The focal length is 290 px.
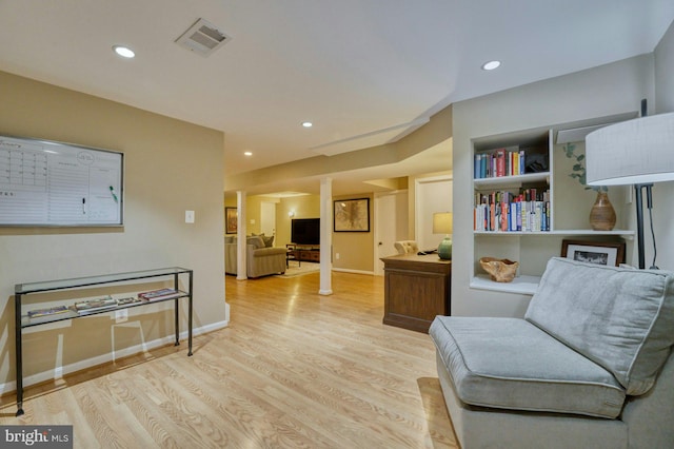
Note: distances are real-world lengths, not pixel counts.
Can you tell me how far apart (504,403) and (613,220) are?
166 cm

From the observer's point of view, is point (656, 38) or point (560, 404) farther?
point (656, 38)

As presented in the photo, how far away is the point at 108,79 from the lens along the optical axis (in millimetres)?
2066

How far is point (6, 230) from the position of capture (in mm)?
1957

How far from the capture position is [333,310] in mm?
3857

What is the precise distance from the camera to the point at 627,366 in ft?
3.78

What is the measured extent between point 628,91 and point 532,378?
2.04 meters

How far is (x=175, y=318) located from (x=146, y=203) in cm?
113

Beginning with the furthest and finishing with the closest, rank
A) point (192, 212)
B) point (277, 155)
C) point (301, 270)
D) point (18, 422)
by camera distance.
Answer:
point (301, 270)
point (277, 155)
point (192, 212)
point (18, 422)

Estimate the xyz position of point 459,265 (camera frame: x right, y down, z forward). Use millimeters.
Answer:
(1079, 357, 2523)

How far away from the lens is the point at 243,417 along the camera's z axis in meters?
1.70

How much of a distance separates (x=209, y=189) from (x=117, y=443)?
2205 mm

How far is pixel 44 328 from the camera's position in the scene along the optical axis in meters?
2.10

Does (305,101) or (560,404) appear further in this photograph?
(305,101)

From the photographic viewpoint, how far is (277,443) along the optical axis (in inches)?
59.1

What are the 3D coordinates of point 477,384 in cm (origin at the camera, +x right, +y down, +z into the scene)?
(62, 71, 127)

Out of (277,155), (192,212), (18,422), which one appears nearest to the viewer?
(18,422)

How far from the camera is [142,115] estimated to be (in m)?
2.60

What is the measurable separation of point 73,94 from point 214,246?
5.57 ft

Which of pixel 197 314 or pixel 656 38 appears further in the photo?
pixel 197 314

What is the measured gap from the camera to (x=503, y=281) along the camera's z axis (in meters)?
2.43

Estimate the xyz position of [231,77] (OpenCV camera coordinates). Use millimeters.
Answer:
(-761, -1056, 2062)

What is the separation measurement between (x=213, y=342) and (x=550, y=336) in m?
2.74
